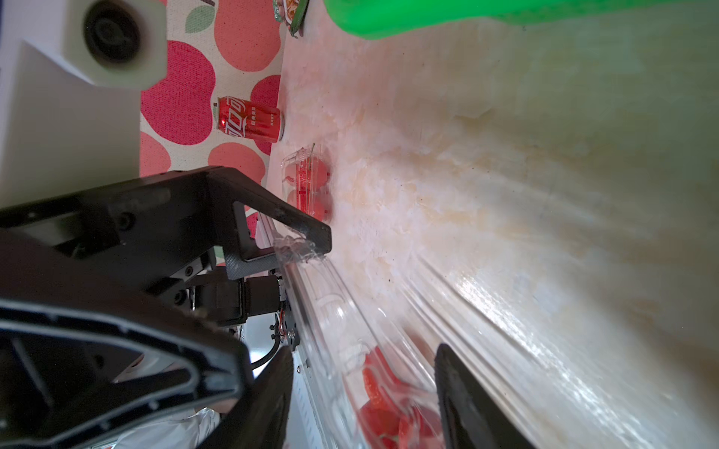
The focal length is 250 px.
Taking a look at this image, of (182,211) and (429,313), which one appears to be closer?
(182,211)

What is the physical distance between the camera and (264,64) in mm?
568

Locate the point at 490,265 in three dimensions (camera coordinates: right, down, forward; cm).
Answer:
(7.5, 2.4, 14.3)

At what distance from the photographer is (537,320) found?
123mm

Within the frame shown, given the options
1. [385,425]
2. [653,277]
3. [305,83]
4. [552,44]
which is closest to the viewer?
[653,277]

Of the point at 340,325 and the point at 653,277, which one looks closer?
the point at 653,277

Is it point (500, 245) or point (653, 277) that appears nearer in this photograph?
point (653, 277)

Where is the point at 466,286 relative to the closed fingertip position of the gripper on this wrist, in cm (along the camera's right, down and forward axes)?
(6.5, -1.2, 6.0)

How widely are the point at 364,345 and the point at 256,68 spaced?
0.587 m

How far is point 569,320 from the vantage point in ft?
0.369

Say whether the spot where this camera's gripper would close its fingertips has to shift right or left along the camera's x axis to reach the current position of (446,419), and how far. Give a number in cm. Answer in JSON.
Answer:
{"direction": "right", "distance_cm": 2.8}

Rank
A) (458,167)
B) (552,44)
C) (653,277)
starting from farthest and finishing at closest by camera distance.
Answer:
(458,167)
(552,44)
(653,277)

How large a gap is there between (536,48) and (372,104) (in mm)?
140

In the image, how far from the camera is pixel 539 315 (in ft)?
0.401

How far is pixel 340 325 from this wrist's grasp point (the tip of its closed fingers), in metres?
0.198

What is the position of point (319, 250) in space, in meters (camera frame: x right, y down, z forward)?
(-0.022, 0.015, 0.136)

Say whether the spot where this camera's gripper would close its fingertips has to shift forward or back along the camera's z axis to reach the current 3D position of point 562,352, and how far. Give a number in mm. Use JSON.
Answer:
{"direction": "forward", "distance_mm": 19}

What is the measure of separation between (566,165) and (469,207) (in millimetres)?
50

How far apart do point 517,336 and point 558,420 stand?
1.35 inches

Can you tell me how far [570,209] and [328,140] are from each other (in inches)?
10.32

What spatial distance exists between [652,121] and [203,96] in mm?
675

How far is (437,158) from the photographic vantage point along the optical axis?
17.5 centimetres

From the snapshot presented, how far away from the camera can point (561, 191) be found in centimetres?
11.6

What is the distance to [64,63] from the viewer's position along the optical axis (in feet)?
0.229

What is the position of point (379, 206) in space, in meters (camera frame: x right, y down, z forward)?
(0.018, -0.011, 0.229)

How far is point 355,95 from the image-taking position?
0.878 ft

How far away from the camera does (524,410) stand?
127 millimetres
